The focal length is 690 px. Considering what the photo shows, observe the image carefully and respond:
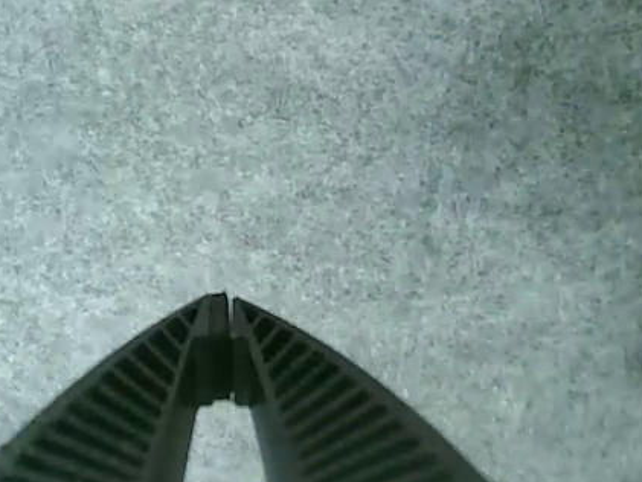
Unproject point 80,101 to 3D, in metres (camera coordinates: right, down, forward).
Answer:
(-0.098, -0.057, 0.271)

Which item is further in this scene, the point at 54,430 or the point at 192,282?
the point at 192,282

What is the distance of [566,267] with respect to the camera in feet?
0.869

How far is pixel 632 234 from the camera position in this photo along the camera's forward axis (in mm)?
262

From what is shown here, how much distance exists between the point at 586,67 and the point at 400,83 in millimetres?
66

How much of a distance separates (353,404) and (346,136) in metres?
0.180

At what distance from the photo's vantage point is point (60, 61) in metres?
0.270

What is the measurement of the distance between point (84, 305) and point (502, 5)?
20.2cm

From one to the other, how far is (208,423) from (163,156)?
0.110 m

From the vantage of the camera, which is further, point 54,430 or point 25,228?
point 25,228

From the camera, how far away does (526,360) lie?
27.0 centimetres

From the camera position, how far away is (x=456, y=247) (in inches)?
10.51

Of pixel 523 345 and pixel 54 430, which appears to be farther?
pixel 523 345

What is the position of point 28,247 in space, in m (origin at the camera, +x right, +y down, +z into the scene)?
(-0.122, 0.003, 0.280)

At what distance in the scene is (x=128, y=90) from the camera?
26.9cm

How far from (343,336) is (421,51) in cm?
11.4

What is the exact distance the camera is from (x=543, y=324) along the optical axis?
26.8 centimetres

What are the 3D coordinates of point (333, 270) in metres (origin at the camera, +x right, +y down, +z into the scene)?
(0.005, 0.012, 0.271)

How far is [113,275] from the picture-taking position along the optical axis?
27.9 centimetres

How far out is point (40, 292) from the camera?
0.926 feet
